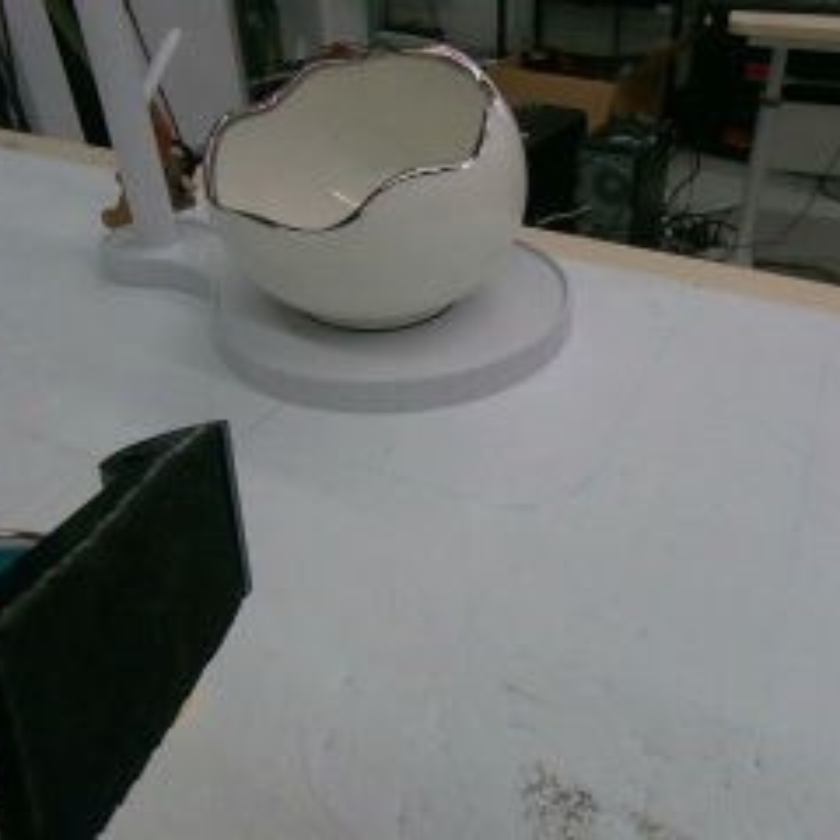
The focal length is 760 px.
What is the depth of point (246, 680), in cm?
20.3
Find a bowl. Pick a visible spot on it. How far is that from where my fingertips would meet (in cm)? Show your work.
Where the fingertips would meet: pixel (581, 463), depth ≈ 11.2 cm
Bowl: pixel (337, 239), depth ≈ 27.5 cm
Ahead = object depth - fingertip depth = 27.5 - 11.2 = 16.3 cm
Right of the fingertips ≈ -7.5 cm
Down from the fingertips ≈ -7.1 cm
Distance = √(ahead² + right² + down²) = √(16.3² + (-7.5)² + (-7.1)²) = 19.3 cm
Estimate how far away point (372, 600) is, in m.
0.23
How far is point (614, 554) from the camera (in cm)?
24.3
